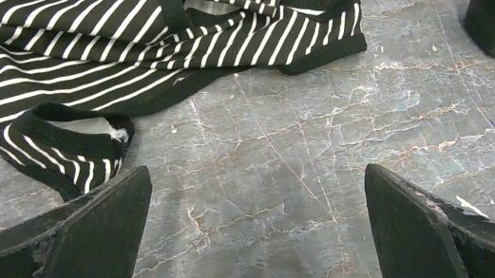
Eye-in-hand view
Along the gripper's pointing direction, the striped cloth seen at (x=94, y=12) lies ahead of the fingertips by 89 mm.
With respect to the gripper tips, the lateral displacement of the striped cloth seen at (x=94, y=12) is 85 mm left.
